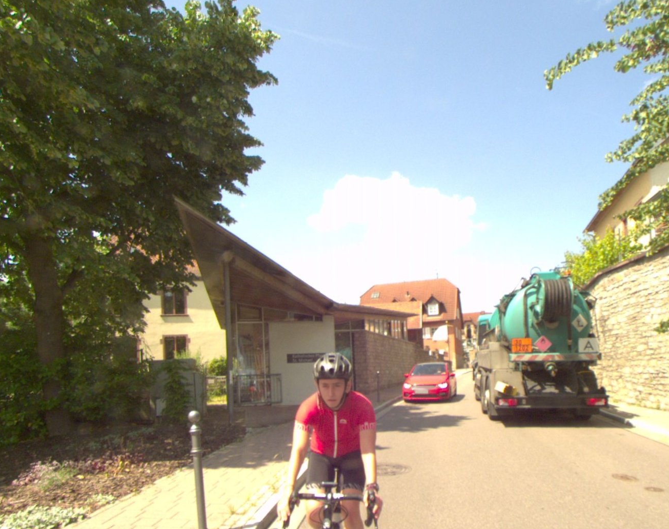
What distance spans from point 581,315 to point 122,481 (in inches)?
313

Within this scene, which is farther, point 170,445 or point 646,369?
point 646,369

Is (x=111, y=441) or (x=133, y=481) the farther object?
(x=111, y=441)

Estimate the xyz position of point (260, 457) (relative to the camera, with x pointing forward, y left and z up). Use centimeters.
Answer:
(733, 122, -316)

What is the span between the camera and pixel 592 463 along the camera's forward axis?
6.44m

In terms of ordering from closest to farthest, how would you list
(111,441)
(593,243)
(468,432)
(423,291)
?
(111,441)
(468,432)
(593,243)
(423,291)

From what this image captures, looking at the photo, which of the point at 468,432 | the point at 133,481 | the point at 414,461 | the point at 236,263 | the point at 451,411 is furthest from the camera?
the point at 451,411

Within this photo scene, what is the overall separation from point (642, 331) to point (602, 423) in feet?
14.3

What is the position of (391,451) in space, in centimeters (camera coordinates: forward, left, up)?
(790, -103, -335)

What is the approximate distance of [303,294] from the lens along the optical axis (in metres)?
14.3

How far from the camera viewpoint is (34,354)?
10395 millimetres

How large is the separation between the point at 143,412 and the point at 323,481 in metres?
12.0

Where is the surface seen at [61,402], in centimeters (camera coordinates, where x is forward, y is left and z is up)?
(999, 579, -295)

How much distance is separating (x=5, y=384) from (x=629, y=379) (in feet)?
49.3

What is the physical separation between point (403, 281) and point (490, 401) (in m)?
52.4

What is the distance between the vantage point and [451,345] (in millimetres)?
52637

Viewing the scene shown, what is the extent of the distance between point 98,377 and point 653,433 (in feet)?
38.2

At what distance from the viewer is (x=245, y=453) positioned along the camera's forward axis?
763 centimetres

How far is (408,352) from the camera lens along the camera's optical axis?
27.1 meters

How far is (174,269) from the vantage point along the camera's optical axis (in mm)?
15892

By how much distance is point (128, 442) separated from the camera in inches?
350

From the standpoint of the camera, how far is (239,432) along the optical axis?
982cm

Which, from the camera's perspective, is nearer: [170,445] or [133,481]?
[133,481]
